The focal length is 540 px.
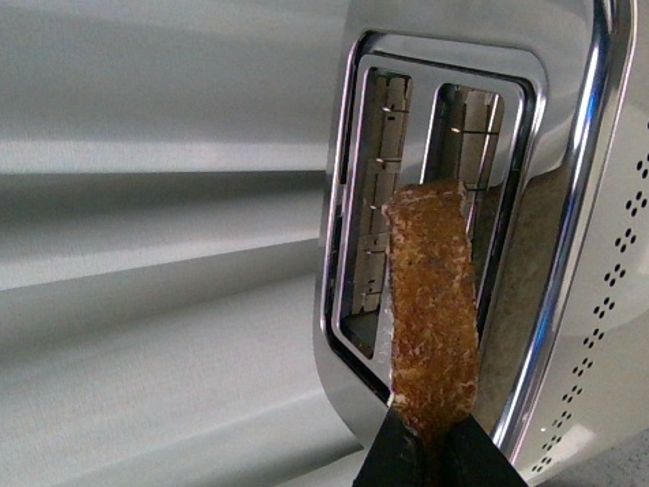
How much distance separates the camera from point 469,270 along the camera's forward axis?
0.089 metres

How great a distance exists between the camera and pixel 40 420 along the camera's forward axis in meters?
0.306

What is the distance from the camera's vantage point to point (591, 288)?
0.596 ft

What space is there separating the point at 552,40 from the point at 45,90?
0.247 meters

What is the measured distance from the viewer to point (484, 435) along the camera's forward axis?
8.0cm

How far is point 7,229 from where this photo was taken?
0.294 m

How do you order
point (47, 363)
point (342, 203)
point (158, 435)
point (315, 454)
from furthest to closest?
1. point (315, 454)
2. point (158, 435)
3. point (47, 363)
4. point (342, 203)

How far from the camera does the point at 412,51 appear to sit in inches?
8.80

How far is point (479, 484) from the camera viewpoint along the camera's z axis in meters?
0.069

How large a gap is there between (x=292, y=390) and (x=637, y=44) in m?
0.319

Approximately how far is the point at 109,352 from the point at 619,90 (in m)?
0.295

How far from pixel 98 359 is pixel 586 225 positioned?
27.6 cm

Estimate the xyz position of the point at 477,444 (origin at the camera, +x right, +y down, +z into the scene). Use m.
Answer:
(0.023, 0.031, 0.080)

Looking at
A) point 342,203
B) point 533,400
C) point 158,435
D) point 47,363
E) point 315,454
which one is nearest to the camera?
point 533,400

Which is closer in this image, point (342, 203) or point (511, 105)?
point (511, 105)

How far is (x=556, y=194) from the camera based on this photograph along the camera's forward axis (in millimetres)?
167

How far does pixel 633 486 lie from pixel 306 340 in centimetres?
24.5

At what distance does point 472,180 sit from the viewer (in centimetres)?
19.8

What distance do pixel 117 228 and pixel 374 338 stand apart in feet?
0.518

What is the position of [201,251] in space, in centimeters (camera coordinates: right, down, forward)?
(-7.4, 0.5, 33.4)

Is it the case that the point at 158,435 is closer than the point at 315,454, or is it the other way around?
the point at 158,435

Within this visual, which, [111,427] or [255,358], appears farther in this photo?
[255,358]

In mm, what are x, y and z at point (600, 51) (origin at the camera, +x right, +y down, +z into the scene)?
(79, -55, 153)
